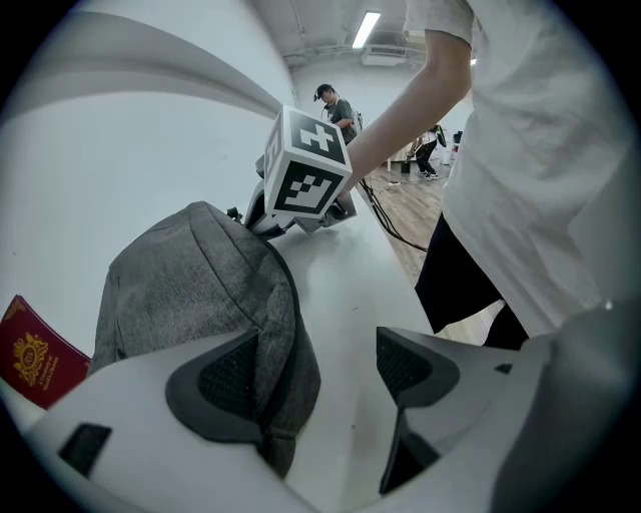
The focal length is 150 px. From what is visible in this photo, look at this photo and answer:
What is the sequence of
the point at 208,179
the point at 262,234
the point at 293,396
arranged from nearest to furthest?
the point at 293,396
the point at 262,234
the point at 208,179

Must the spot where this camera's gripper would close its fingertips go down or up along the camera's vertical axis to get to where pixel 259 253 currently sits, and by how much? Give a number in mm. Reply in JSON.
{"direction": "up", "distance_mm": 57}

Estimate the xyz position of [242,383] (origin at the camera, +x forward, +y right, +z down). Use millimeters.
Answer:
(60, -40, 66)

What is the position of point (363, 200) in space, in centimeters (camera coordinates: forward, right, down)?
(32.0, 9.7, -12.6)

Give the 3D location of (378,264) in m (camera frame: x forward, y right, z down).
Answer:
(0.179, 0.072, 0.008)

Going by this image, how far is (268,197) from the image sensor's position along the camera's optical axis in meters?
0.124

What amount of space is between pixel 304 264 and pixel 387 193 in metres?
2.492

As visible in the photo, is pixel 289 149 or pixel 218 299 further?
pixel 218 299

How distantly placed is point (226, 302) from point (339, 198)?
19.7 cm

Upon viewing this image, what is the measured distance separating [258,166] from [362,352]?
22.1 cm

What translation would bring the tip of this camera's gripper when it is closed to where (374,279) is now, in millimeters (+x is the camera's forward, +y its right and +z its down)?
(54, 53, -29)

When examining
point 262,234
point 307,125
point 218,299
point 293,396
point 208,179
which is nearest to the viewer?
point 293,396

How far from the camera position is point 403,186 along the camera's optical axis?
2334 mm

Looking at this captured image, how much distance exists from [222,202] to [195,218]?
1.940 feet

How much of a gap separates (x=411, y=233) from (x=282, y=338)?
1654 mm

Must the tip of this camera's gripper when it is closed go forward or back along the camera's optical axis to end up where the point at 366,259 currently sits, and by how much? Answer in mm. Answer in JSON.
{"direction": "forward", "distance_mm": 79}

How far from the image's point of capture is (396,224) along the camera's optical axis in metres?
1.559

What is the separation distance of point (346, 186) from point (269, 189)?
11.2 cm

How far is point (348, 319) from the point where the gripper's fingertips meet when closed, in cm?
3.1

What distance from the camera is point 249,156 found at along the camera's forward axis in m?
0.939

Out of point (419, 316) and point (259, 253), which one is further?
point (259, 253)

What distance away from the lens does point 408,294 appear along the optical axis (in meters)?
0.141

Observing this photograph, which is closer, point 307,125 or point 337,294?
point 307,125

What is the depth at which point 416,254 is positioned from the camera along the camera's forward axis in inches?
46.49

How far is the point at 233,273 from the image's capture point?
0.147 m

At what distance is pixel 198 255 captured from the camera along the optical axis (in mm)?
153

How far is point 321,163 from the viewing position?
10.7 cm
